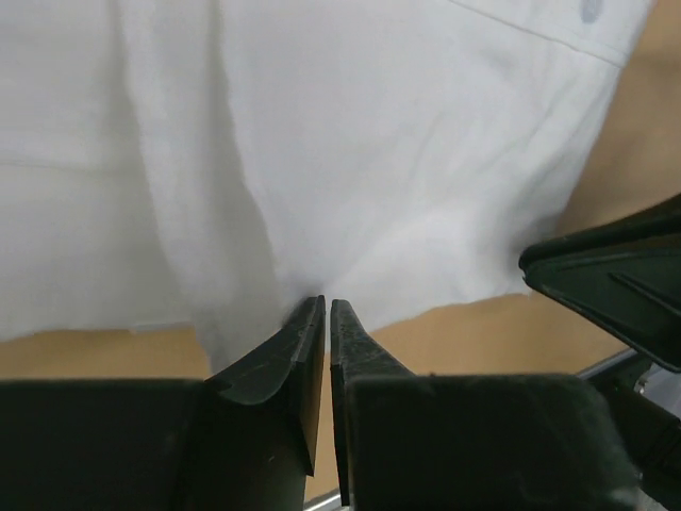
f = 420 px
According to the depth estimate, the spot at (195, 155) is 121 millimetres from the camera.
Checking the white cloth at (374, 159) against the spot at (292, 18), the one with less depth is the spot at (292, 18).
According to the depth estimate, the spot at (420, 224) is 182 millimetres from the camera.
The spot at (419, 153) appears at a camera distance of 162 millimetres.
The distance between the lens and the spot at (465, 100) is 160 millimetres.
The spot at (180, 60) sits 107 millimetres from the camera.
